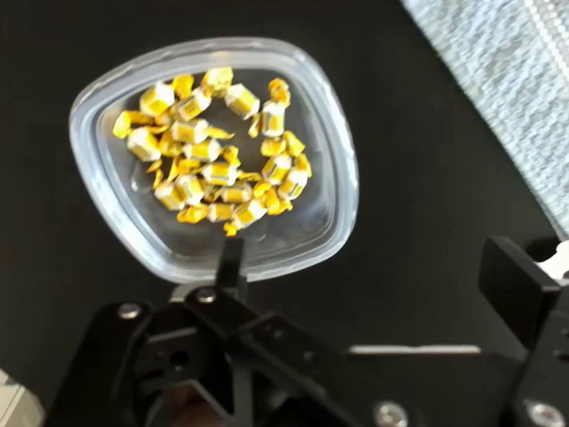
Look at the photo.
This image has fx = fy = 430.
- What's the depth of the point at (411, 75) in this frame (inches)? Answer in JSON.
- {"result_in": 11.6}
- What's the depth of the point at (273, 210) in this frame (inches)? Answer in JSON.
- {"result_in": 13.4}
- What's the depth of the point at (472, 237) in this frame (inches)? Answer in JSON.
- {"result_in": 14.6}
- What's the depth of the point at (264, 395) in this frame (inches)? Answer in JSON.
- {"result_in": 4.0}
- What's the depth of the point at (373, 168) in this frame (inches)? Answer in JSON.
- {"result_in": 13.2}
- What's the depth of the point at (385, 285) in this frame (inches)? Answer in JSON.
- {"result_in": 16.0}
